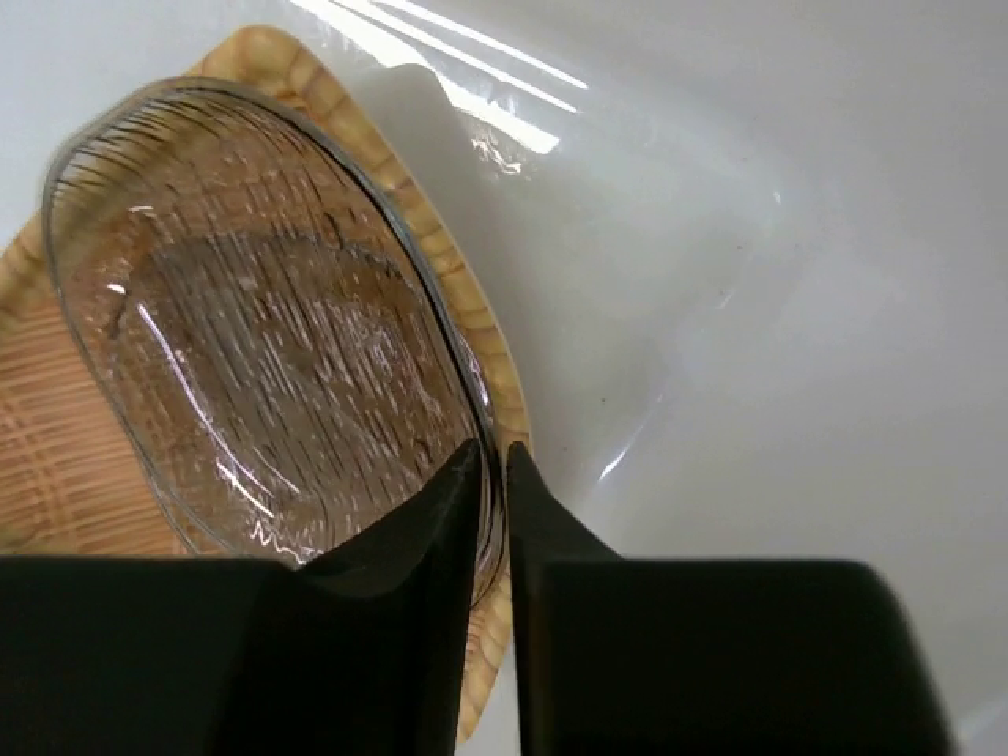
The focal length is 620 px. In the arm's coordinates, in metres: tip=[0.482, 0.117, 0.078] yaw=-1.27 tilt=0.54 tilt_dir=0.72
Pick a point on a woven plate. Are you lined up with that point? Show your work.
Woven plate: pixel (74, 495)
Where the gripper would land: (513, 418)
Offset right in the image ≈ -0.162 m
Offset up in the image ≈ -0.050 m
Image right, in the arm's axes = (cos(yaw), sin(yaw)) = (cos(-1.27), sin(-1.27)) = (0.296, -0.955)
Image up, in the arm's axes = (-sin(yaw), cos(yaw)) = (0.955, 0.296)
Move = offset right * image right + offset up * image up = -0.162 * (0.296, -0.955) + (-0.050) * (0.955, 0.296) = (-0.096, 0.140) m
Target = tip + move = (0.482, 0.117) + (-0.096, 0.140) = (0.386, 0.257) m
Length of the move = sqrt((-0.096)^2 + 0.140^2) = 0.170 m
Lined up (within 0.02 m)? 0.170 >= 0.02, so no
